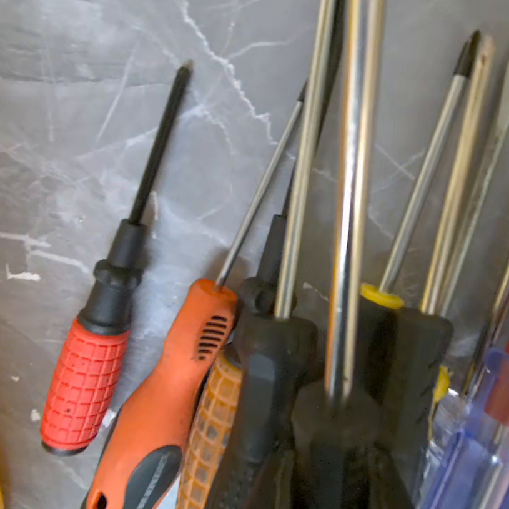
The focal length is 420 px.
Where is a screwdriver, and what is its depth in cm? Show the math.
Position in the image: (80, 386)
Edges: (60, 455), (184, 63)
Apparent span = √((184 - 60)² + (455 - 63)²) = 411 px
Actual span ≈ 12.4 cm
Distance from the camera = focal length · actual span / apparent span = 420 · 12.4 / 411 = 12.7 cm
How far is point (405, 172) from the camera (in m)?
0.129
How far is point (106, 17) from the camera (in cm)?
13.3
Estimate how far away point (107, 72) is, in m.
0.136
